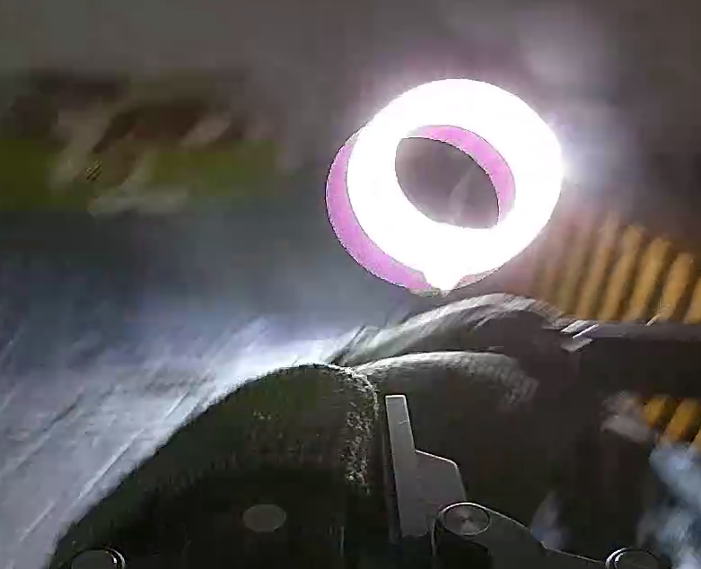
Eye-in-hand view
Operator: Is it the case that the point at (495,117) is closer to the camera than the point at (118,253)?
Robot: Yep.
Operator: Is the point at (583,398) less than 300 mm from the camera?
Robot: Yep.
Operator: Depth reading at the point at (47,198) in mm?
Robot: 1215
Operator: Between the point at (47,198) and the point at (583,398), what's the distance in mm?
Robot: 1355
